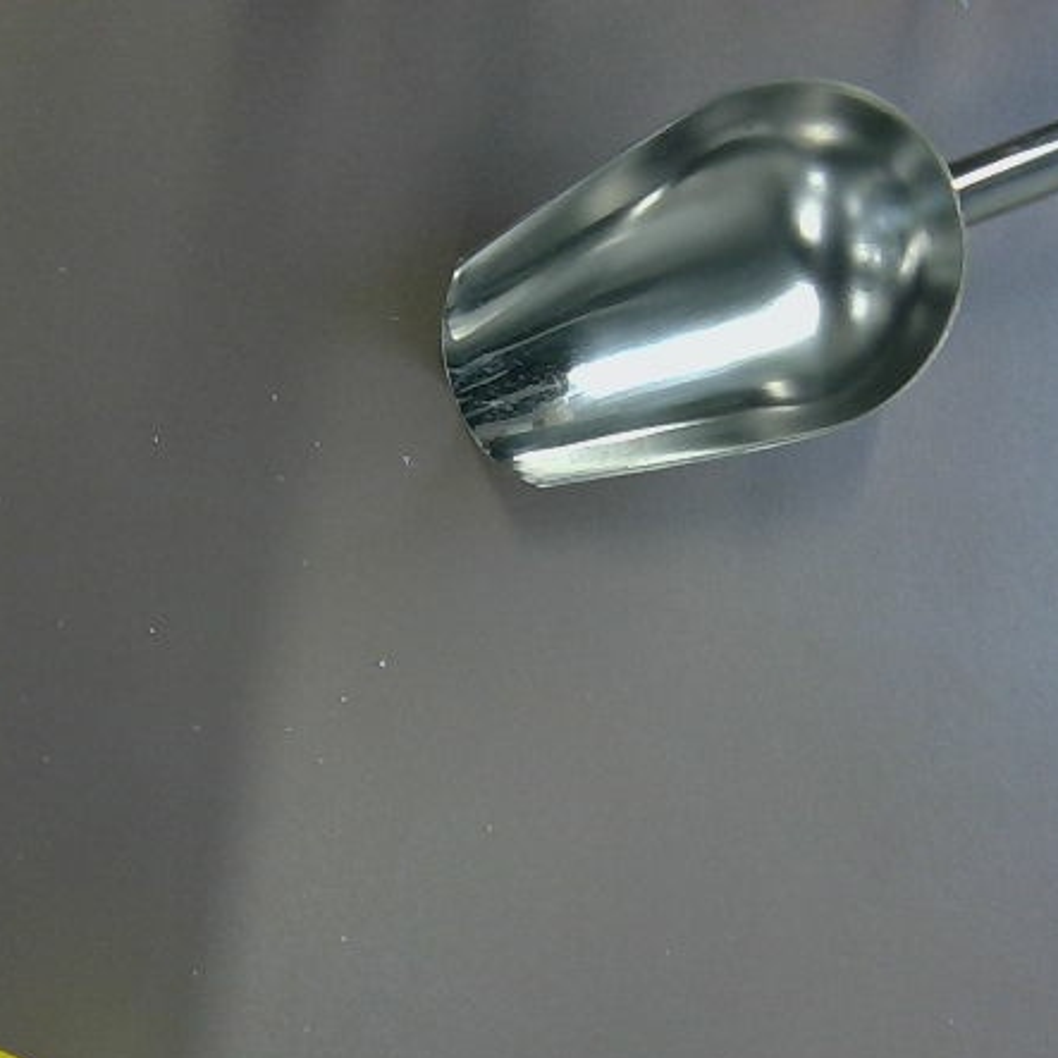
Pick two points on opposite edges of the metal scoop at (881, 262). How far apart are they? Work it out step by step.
True size ≈ 8.5 cm
Opposite edges: (793, 85), (930, 358)
Size in pixels = √((930 - 793)² + (358 - 85)²) = 305 px
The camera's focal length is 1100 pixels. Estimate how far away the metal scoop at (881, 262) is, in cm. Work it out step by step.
Depth = focal length × true size / size in pixels = 1100 × 8.5 / 305 = 30.7 cm
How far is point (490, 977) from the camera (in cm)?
35.0
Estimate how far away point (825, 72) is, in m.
0.345
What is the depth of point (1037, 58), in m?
0.350
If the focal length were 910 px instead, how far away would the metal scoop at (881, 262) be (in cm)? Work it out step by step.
Depth = focal length × true size / size in pixels = 910 × 8.5 / 305 = 25.4 cm
